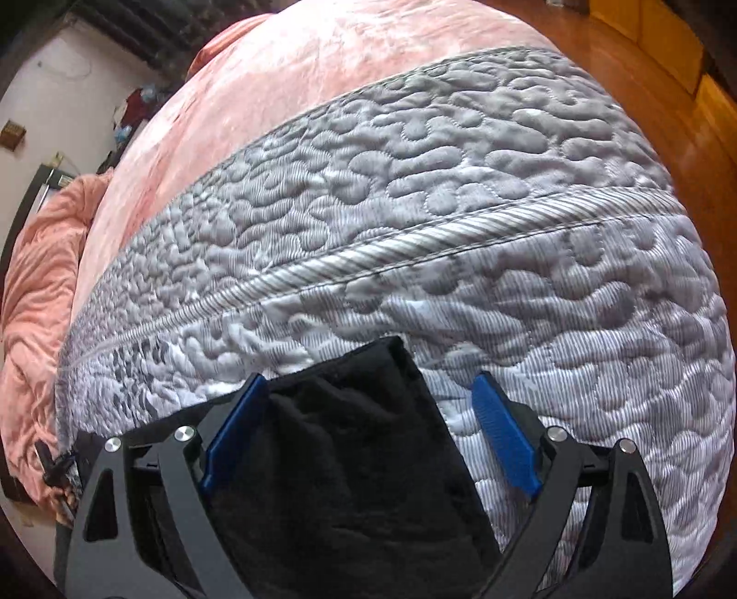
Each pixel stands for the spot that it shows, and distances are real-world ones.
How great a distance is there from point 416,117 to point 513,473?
0.172 meters

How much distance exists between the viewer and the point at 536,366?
0.306 ft

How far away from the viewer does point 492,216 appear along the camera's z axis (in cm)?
10.5

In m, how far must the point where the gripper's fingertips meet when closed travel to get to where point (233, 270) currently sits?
0.105

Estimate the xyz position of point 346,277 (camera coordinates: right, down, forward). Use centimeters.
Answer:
(-1.1, -1.2, 12.5)

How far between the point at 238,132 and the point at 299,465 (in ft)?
0.909

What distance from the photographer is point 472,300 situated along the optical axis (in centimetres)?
10.7

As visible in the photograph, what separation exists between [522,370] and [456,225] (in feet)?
0.211

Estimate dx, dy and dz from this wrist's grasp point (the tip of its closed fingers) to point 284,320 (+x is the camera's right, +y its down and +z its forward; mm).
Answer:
(-44, -28, 7)

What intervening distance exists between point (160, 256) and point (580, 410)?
0.317 m

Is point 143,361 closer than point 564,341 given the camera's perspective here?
No

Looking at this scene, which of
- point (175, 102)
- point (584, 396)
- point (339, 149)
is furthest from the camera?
point (175, 102)

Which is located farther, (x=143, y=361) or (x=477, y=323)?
(x=143, y=361)

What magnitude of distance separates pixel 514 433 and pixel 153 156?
0.646 meters

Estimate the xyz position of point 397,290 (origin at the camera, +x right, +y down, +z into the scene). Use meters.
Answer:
(0.011, -0.005, 0.118)

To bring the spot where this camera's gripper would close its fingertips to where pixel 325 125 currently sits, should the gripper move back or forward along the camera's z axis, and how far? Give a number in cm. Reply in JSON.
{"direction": "forward", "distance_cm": 3.1}

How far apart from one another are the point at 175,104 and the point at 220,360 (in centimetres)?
82.1

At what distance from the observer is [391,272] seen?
0.119m

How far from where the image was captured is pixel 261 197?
0.536 feet

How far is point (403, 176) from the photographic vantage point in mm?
128

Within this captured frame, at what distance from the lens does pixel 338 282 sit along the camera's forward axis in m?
0.127

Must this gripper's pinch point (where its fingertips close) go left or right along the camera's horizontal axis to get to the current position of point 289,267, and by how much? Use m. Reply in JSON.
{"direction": "left", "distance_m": 0.041}

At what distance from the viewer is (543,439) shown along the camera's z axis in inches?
2.53

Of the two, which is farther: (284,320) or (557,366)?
(284,320)

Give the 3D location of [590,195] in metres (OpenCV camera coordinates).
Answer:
(0.095, -0.046, 0.087)

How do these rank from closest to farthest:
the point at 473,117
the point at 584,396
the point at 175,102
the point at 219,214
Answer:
the point at 584,396, the point at 473,117, the point at 219,214, the point at 175,102

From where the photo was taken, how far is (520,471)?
2.53 inches
